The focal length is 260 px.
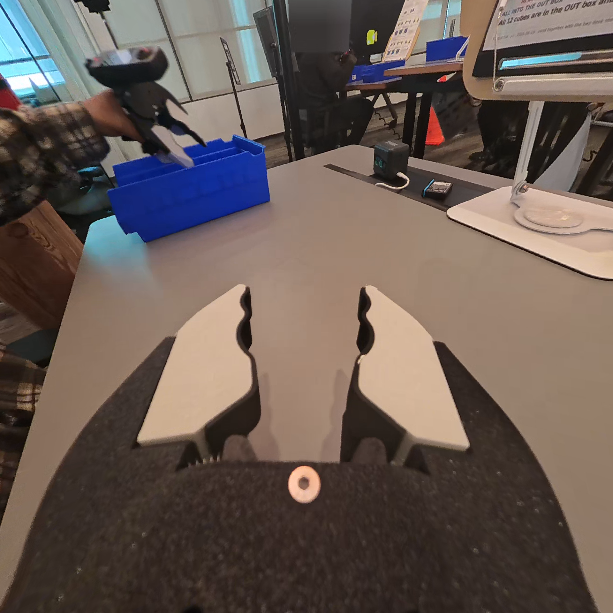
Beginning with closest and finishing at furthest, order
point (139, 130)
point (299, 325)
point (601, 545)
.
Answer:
point (601, 545), point (299, 325), point (139, 130)

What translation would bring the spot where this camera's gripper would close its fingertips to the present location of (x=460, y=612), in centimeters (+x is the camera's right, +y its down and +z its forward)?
(2.2, 5.3, -10.7)

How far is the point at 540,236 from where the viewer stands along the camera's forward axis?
333mm

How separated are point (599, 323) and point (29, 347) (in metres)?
0.72

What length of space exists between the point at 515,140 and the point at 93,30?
4752mm

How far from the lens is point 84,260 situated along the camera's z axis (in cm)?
47.2

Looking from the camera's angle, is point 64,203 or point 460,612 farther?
point 64,203

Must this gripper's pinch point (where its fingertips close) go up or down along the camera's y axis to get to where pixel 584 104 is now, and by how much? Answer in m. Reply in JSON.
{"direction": "up", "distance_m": 0.972}

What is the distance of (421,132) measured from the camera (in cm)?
216.9

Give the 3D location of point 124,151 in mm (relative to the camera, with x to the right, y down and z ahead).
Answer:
(-2628, -2232, 3711)

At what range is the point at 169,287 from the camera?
37.1cm

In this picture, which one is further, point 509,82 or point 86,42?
point 86,42

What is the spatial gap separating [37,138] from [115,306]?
1.060 feet

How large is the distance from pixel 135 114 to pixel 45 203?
0.47m

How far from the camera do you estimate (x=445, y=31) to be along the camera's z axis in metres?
5.00

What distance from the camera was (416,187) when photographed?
505 millimetres

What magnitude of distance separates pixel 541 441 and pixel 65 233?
1.02 m

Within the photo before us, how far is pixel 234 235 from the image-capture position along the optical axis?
1.516ft

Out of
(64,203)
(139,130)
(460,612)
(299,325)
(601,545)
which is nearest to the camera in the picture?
(460,612)

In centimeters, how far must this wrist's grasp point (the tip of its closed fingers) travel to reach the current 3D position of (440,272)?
23.9

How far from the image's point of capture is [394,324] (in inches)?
3.88

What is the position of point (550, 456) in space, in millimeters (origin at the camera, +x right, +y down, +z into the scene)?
(160, 98, 169)

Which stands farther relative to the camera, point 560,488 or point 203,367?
point 560,488

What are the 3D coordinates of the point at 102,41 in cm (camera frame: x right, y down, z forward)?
(-252.2, -328.4, 318.1)

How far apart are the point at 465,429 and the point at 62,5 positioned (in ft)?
16.92

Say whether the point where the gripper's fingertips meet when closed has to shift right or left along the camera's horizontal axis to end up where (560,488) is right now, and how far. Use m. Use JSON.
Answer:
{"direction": "right", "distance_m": 0.154}

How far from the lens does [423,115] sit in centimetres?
209.4
